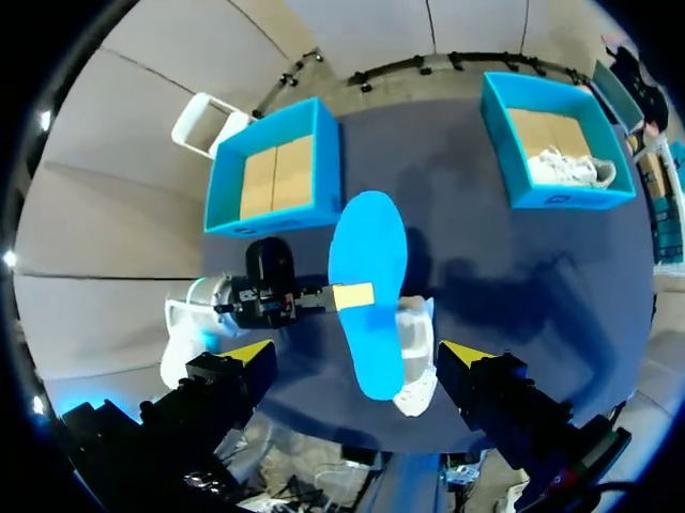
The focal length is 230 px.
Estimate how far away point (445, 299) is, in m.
0.464
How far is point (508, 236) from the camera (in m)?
0.423
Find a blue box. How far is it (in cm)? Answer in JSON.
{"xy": [305, 118], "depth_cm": 50.0}
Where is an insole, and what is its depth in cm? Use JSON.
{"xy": [367, 253], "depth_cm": 24.7}
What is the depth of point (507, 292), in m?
0.419
